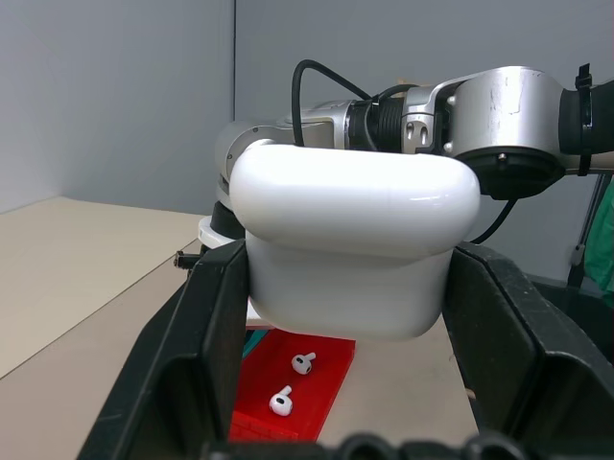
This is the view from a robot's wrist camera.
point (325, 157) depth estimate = 8.0 cm
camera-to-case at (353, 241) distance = 7.9 cm
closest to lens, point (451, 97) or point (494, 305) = point (494, 305)
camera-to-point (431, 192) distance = 7.3 cm
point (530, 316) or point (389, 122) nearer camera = point (530, 316)
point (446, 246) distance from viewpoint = 7.8 cm
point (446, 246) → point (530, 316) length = 2.1 cm
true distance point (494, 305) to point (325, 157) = 4.4 cm
